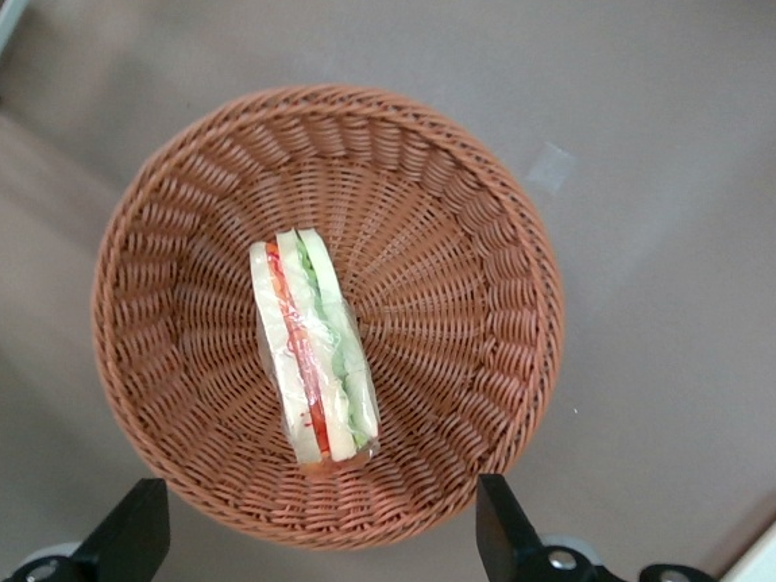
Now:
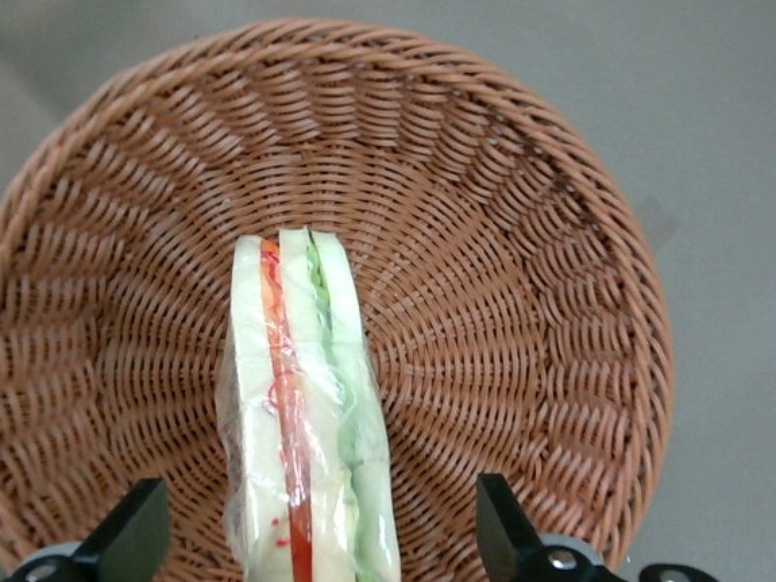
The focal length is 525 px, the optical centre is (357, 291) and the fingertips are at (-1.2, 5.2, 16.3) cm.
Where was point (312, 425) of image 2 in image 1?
[315, 358]
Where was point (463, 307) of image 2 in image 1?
[415, 258]
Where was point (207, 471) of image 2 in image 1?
[267, 402]
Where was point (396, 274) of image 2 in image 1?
[363, 246]
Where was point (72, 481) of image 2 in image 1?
[183, 423]
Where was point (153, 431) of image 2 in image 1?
[226, 383]
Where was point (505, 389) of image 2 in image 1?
[458, 309]
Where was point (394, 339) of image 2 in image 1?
[372, 291]
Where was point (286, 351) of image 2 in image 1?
[293, 316]
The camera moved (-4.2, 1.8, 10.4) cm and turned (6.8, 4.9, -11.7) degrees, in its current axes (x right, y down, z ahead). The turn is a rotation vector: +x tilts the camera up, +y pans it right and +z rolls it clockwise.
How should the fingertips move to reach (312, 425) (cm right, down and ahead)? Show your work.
Same point in image 1: (315, 358)
Lens distortion: small
Without the rotation = (315, 358) rotated by (-6.8, -4.9, 11.7) degrees = (249, 408)
Disparity in x = 249 - 312 = -63 px
Pixels from centre = 249 - 357 = -108 px
Depth = (focal length * move right - pixels from centre * move ahead) / disparity = (525 * (-4.2) - (-108) * 10.4) / (-63) = (-2205 - (-1123.2)) / (-63) = -1081.8 / (-63) = 17.2 cm
Right of the camera = (x - centre x) * depth / focal length = (312 - 357) * 17.2 / 525 = -1.5 cm
Down from the camera = (y - centre y) * depth / focal length = (425 - 291) * 17.2 / 525 = 4.4 cm
From the fingertips = (right, down, depth) - fingertips = (-1.5, 4.4, 17.2) - (-1.2, 5.2, 16.3) = (-0.3, -0.8, 0.9) cm
Between the fingers? maybe
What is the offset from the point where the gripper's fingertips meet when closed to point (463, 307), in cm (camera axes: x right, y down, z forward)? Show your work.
Same point in image 1: (415, 258)
Lens distortion: small
Without the rotation = (415, 258) rotated by (-6.8, -4.9, 11.7) degrees = (369, 328)
Disparity in x = 369 - 463 = -94 px
Pixels from centre = 369 - 357 = 12 px
Depth = (focal length * move right - pixels from centre * move ahead) / disparity = (525 * (-4.2) - 12 * 10.4) / (-94) = (-2205 - 124.8) / (-94) = -2329.8 / (-94) = 24.8 cm
Right of the camera = (x - centre x) * depth / focal length = (463 - 357) * 24.8 / 525 = 5.0 cm
Down from the camera = (y - centre y) * depth / focal length = (307 - 291) * 24.8 / 525 = 0.8 cm
From the fingertips = (right, down, depth) - fingertips = (5.0, 0.8, 24.8) - (-1.2, 5.2, 16.3) = (6.2, -4.4, 8.5) cm
Between the fingers? no
